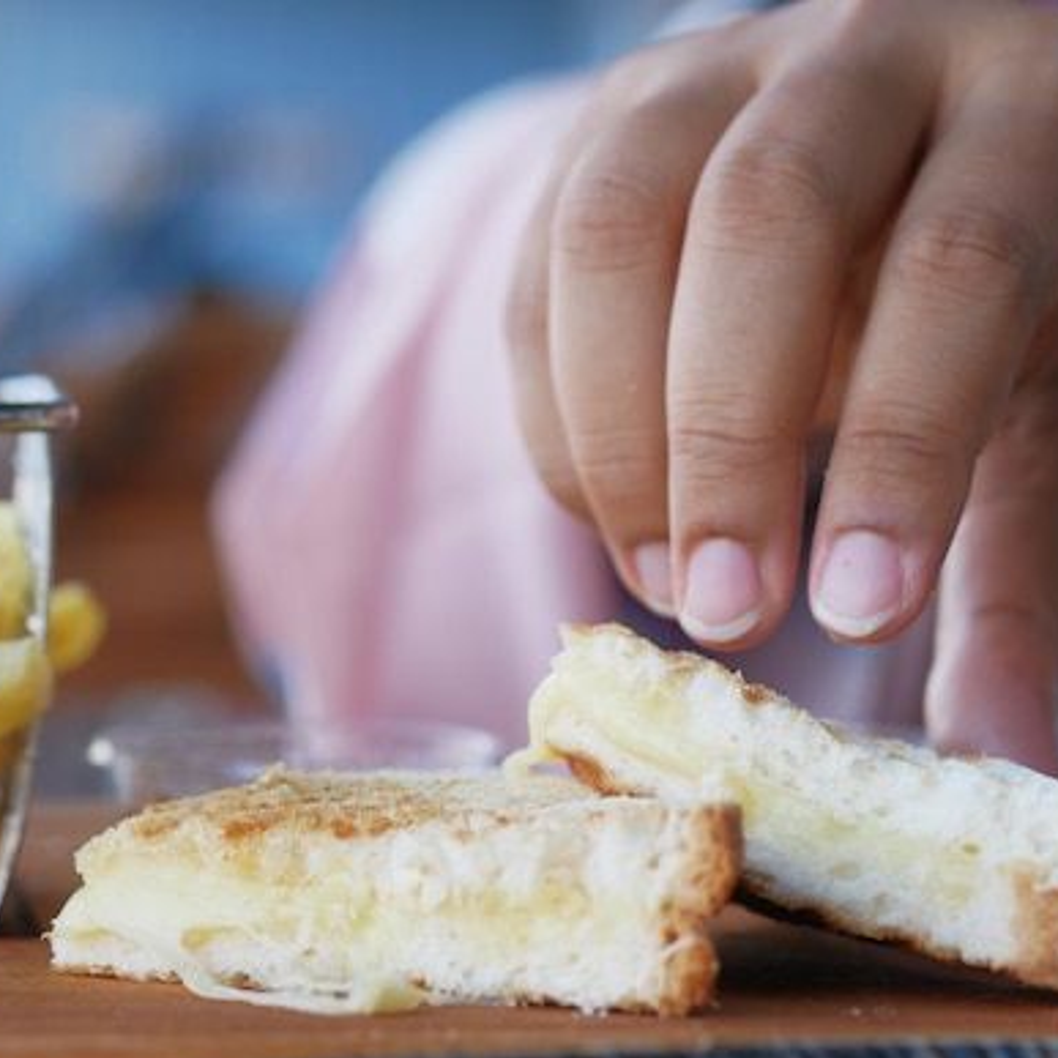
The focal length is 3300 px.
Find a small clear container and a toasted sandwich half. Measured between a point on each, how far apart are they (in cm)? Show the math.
Small clear container: at (280, 742), depth ≈ 60.3 cm
Toasted sandwich half: at (881, 818), depth ≈ 45.2 cm
Gap in the image plane ≈ 9.5 cm
Depth gap = 60.3 - 45.2 = 15.1 cm
Distance = sqrt(gap in the image plane^2 + depth gap^2) = sqrt(9.5^2 + 15.1^2) = 17.8 cm
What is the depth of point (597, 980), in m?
0.438
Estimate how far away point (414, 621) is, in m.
0.883
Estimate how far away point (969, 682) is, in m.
0.547
